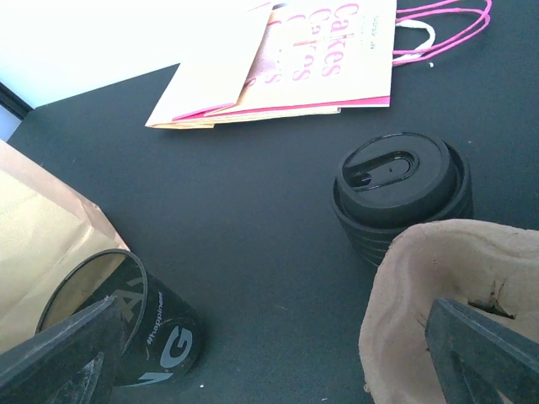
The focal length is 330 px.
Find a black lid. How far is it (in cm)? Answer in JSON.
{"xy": [396, 180], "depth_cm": 20.5}
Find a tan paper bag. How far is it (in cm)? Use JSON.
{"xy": [53, 227], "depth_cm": 28.4}
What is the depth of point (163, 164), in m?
0.423
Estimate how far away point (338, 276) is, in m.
0.255
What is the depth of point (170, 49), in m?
0.580
